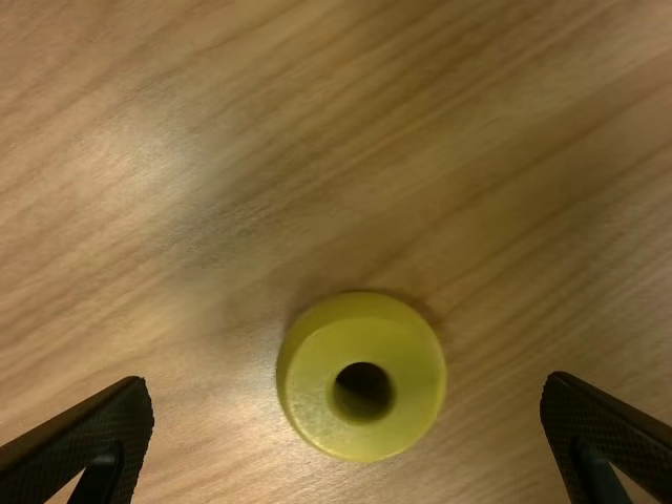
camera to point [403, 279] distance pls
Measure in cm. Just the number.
12.5
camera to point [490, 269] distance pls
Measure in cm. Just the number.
12.4
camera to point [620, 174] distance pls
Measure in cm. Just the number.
12.0
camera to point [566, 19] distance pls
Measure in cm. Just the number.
11.3
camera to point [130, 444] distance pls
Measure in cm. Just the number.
7.3
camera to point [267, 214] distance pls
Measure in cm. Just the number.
12.1
